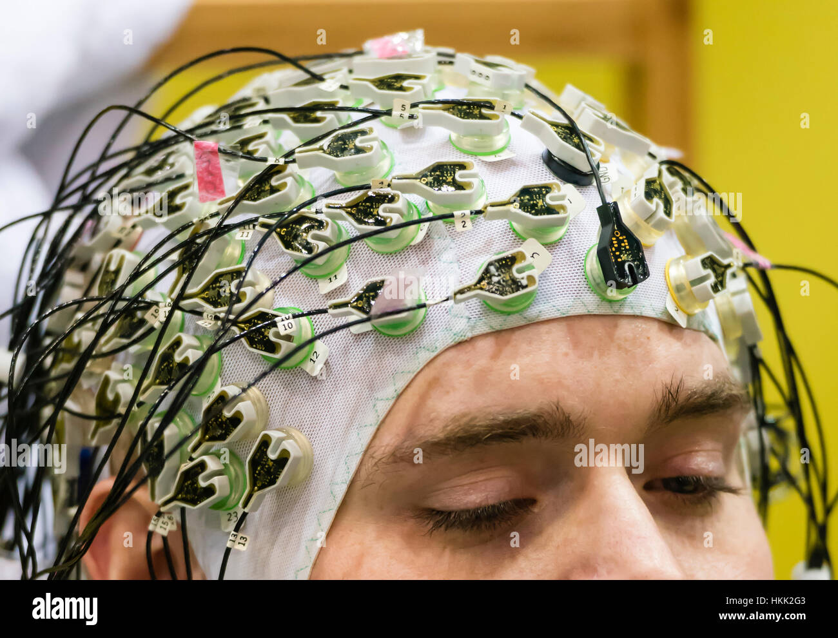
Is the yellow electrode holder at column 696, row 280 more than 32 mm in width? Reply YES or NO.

NO

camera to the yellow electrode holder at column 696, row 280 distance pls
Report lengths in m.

0.364 m

